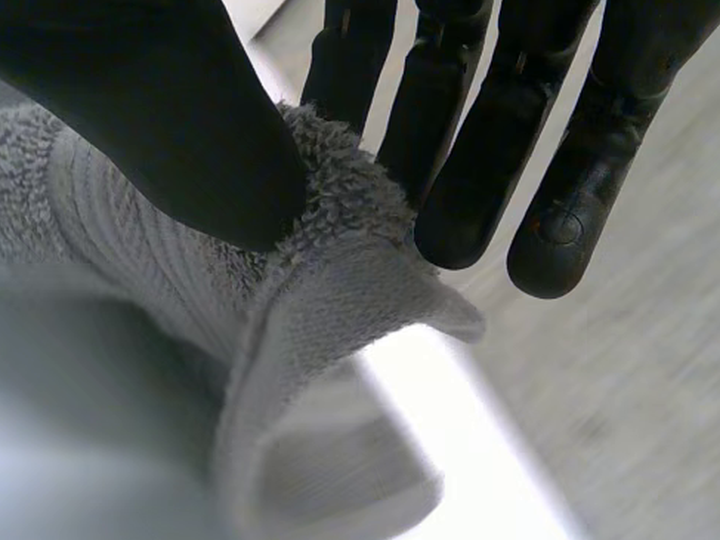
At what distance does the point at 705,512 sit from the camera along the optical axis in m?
0.507

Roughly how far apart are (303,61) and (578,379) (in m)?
0.624

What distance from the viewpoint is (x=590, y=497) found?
1.842ft

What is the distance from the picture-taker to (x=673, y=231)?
0.568 m

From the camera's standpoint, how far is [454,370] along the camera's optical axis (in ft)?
2.004

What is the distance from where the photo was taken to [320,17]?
90.9 centimetres

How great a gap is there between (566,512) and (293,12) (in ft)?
2.677

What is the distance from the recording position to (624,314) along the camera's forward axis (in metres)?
0.579

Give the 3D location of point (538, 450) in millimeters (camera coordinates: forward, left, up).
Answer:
(597, -186, -187)

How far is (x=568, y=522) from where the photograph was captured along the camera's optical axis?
564mm

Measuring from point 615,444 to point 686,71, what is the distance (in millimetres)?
384

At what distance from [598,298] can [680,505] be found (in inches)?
8.13

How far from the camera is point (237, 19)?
0.931 meters

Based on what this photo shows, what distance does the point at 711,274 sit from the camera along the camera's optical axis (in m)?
0.542

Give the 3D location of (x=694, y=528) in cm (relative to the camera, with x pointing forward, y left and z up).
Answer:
(51.0, -30.1, -23.3)

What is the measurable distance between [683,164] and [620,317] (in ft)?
0.540

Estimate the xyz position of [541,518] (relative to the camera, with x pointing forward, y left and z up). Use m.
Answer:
(0.523, -0.166, -0.227)
